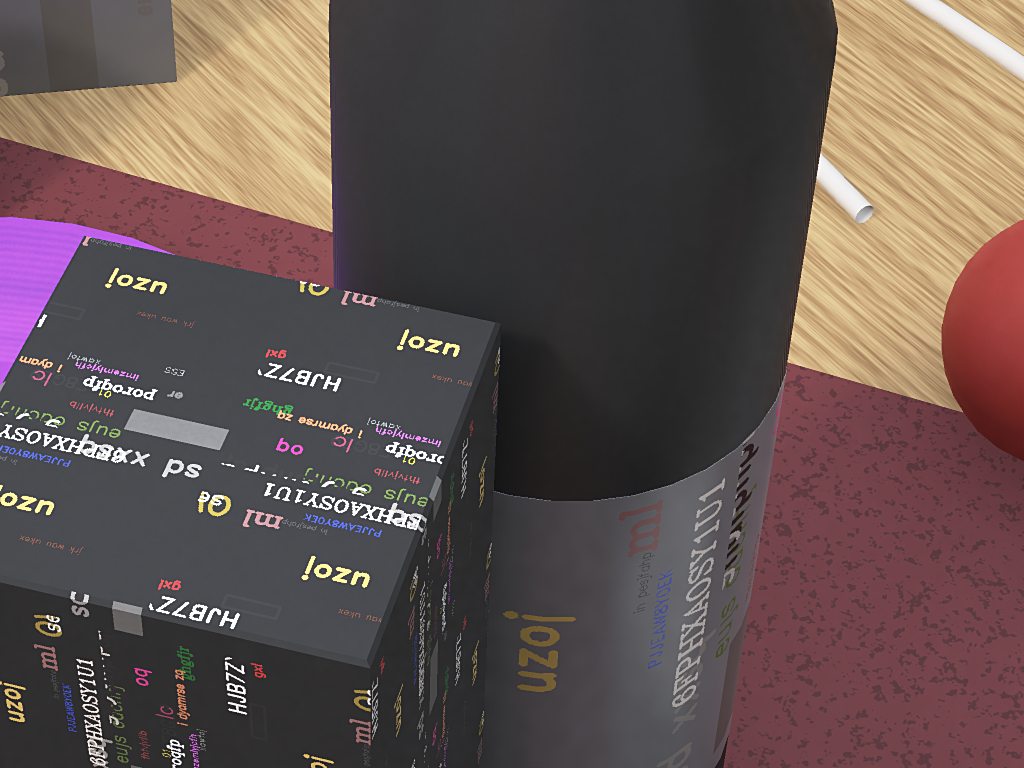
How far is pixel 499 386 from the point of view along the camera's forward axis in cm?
46.1

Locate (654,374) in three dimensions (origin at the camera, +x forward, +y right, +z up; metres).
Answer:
(0.459, 0.025, 0.002)

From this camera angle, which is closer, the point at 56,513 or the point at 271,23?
the point at 56,513

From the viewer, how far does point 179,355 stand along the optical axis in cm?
42.9

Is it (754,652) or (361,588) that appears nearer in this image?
(361,588)

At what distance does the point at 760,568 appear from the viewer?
26.48 inches

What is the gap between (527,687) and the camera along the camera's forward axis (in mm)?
521

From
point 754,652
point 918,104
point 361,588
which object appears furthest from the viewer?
point 918,104

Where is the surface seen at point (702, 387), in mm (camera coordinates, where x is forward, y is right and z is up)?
(468, 34, -1)

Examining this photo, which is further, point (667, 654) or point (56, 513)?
point (667, 654)

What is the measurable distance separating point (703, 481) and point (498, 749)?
0.084m

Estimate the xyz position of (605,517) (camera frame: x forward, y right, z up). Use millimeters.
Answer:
(484, 17, -25)

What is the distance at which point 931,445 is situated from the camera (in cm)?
70.4

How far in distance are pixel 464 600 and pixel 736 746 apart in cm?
18.9

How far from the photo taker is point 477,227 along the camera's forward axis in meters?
0.436

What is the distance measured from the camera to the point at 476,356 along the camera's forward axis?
16.99 inches

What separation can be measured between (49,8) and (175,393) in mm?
375

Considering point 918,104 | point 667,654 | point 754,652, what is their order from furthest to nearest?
point 918,104 → point 754,652 → point 667,654

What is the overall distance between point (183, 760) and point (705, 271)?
0.119m

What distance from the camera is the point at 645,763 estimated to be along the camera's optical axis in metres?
0.548

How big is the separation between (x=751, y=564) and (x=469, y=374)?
0.127m

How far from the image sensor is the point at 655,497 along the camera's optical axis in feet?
1.589

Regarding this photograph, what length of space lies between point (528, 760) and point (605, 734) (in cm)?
1.7
